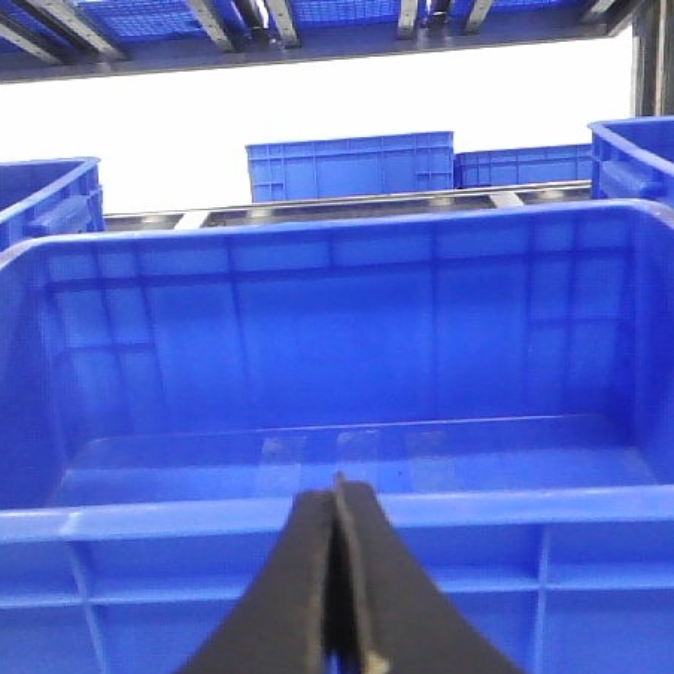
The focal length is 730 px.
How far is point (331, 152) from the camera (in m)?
1.516
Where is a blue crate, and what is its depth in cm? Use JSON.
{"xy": [400, 163], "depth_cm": 151.3}
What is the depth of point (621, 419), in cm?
52.2
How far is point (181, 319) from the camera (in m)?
0.523
